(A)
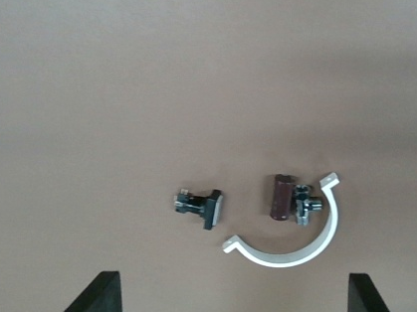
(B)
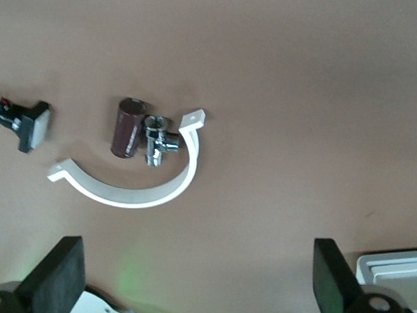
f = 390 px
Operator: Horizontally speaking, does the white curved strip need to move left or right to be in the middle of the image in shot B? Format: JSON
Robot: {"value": "right"}
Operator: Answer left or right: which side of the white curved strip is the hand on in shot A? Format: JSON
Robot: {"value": "left"}
